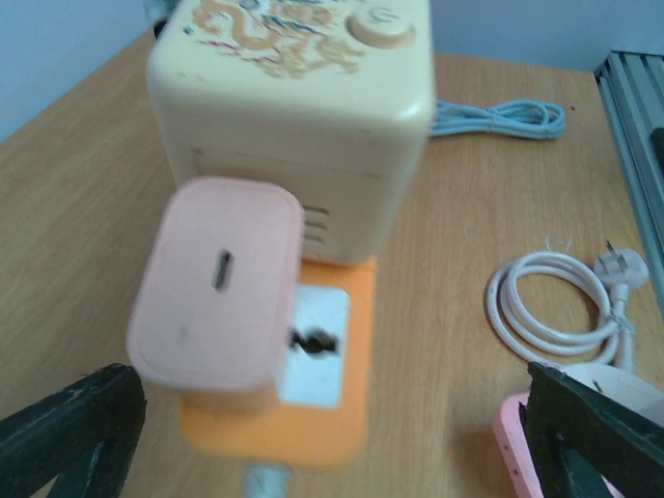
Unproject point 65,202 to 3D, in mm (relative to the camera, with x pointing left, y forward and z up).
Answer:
(269, 411, 44)

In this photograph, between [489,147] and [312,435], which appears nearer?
[312,435]

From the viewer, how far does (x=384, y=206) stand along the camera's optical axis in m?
0.094

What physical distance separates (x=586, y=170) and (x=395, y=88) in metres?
0.460

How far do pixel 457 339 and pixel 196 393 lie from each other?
0.277 meters

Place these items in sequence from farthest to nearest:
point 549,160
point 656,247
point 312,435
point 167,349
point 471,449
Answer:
point 549,160
point 656,247
point 471,449
point 312,435
point 167,349

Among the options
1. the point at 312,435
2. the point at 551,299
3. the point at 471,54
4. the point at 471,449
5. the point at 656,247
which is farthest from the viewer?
the point at 471,54

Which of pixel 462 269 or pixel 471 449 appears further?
pixel 462 269

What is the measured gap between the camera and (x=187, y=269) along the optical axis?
76mm

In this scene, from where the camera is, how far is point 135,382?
0.279ft

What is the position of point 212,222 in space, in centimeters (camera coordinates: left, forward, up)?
(2.3, 8.1, 0.5)

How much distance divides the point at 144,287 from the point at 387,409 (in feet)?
0.803

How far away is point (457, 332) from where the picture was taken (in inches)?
12.58

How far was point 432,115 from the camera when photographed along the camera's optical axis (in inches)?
3.15

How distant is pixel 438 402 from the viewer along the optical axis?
28.5 centimetres

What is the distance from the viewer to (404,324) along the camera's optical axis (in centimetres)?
32.4

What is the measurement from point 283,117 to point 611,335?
1.098 ft

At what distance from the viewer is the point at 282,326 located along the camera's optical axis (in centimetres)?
7.4

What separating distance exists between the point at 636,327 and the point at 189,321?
14.68 inches

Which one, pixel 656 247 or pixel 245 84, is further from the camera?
pixel 656 247

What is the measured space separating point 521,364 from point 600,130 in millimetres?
354

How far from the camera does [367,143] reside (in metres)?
0.077

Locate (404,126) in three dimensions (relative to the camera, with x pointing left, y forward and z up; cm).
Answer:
(-1.4, 7.5, 2.2)
